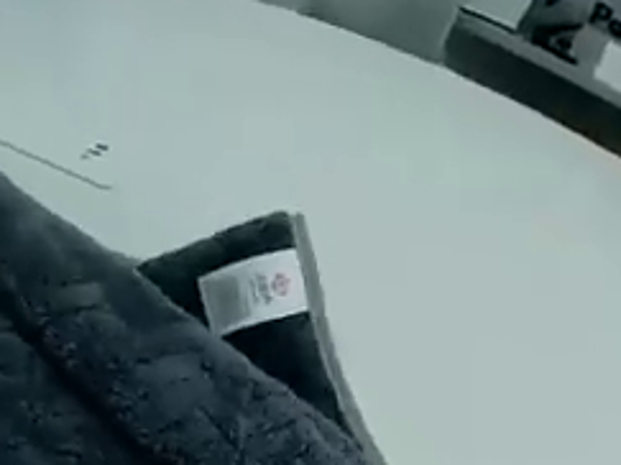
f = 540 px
The physical width of the white label at [254, 292] comes out to 31 millimetres.
Lengthwise, the white label at [254, 292] comes in at around 50 millimetres.
